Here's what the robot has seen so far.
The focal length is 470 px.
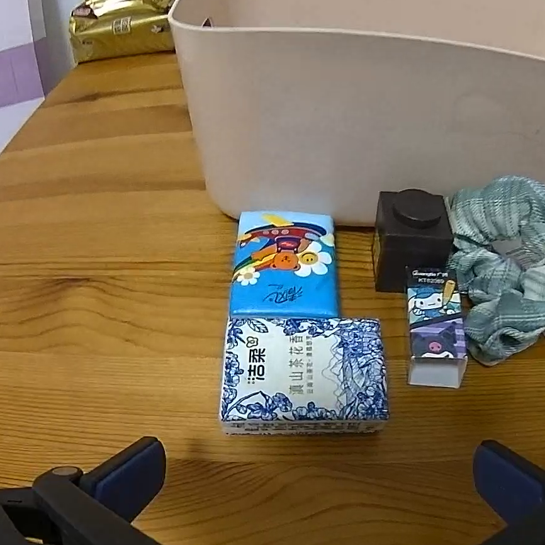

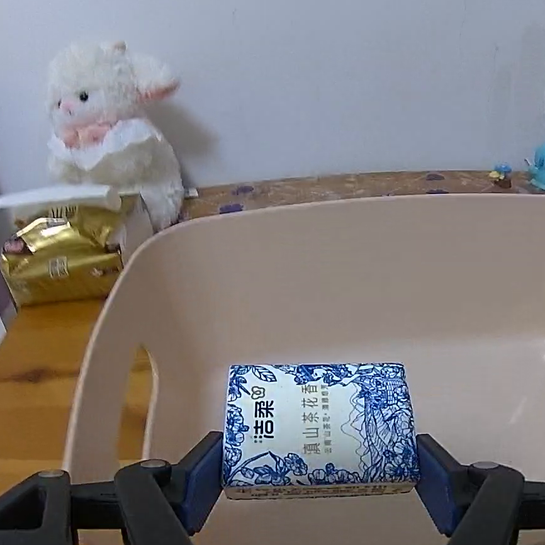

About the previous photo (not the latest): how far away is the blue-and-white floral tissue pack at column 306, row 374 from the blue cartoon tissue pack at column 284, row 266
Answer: around 56 millimetres
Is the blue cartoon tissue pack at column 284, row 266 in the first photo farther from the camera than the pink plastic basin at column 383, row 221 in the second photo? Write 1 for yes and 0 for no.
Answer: 0
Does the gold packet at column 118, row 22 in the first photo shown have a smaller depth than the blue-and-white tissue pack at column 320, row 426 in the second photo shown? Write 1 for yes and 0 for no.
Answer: 0
